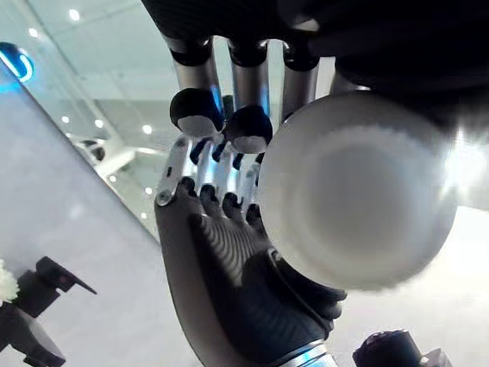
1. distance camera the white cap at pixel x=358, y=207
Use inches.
2.7 in.
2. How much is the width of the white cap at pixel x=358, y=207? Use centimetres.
4.9 cm.
